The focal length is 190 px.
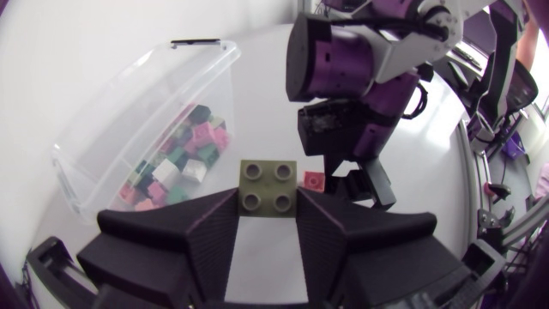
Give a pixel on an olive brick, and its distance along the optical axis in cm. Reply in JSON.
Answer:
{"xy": [268, 184], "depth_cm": 10.1}

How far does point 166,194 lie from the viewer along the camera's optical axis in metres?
0.22

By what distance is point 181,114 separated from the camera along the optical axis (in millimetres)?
192

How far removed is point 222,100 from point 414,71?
0.24 metres

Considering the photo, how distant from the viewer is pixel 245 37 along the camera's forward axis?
2.359ft

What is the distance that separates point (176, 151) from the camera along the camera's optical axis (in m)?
0.21

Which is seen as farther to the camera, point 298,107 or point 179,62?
point 298,107

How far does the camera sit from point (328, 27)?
0.12m

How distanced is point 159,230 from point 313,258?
0.06m

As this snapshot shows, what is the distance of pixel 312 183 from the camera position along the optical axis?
279mm

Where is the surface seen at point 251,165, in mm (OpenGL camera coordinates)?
(-8, -14, -104)

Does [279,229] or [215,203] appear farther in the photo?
[279,229]

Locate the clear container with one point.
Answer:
[129,95]

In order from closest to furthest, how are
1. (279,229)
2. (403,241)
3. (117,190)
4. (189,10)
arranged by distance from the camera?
1. (403,241)
2. (117,190)
3. (279,229)
4. (189,10)

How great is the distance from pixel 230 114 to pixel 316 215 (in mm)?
275

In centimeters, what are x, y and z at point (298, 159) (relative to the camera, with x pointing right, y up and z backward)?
(5.6, -3.3, -33.1)

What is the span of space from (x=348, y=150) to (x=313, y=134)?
0.05m

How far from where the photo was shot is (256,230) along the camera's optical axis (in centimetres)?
25.6

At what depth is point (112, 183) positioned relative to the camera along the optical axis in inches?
4.68
